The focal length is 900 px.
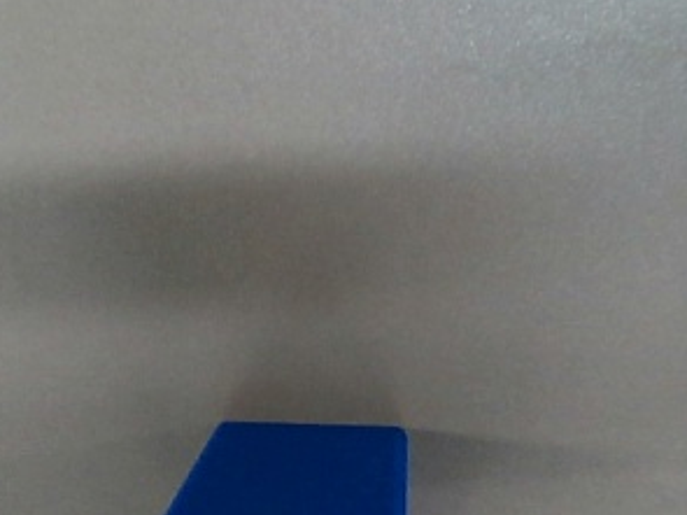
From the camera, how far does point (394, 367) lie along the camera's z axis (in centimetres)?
20.4

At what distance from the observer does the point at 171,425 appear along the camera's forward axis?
8.25 inches

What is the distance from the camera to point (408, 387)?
0.204m

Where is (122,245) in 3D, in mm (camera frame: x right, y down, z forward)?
(-49, -2, 203)

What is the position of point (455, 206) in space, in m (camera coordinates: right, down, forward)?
(0.024, -0.011, 0.197)

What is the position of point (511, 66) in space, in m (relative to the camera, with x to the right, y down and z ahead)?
(0.035, -0.039, 0.192)

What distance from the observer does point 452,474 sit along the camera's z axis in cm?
20.7

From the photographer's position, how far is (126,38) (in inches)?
7.70

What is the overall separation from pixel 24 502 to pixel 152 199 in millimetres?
82

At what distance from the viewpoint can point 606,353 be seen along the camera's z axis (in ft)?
0.656

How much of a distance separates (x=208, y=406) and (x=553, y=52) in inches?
4.28

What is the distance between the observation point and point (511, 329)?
0.201 meters

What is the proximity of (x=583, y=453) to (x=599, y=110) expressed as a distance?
7.7 centimetres

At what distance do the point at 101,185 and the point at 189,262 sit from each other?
2.5cm

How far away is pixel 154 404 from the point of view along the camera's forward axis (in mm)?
209

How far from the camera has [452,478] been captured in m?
0.207

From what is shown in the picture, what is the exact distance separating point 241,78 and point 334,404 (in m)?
0.075

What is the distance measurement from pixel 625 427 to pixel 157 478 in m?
0.111
